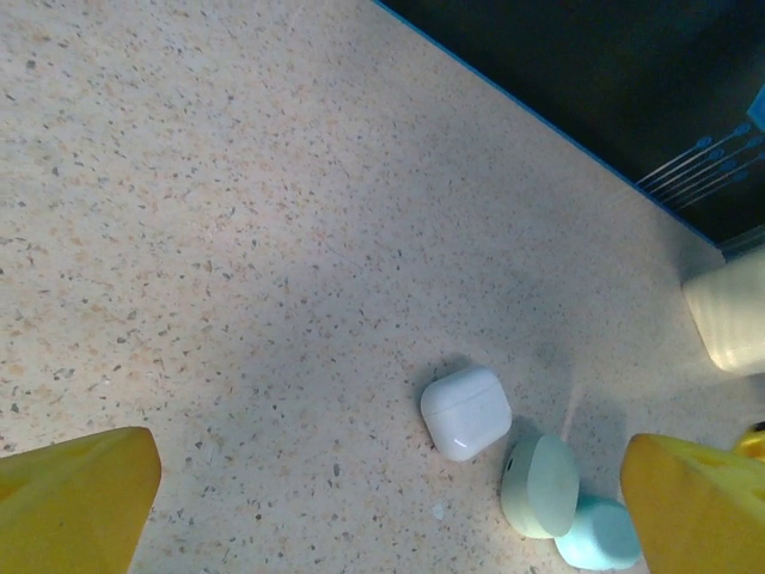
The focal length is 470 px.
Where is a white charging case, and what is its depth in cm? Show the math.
Position in the image: (466, 407)
Edge pixels: (450, 376), (483, 449)
Size in the image = sqrt((483 - 450)^2 + (449 - 376)^2) = 80 px
Real size: about 4.3 cm
Depth = focal length * real size / size in the image = 470 * 4.3 / 80 = 25.3 cm
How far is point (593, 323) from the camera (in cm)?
41.5
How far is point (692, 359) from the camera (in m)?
0.515
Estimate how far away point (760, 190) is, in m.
0.694
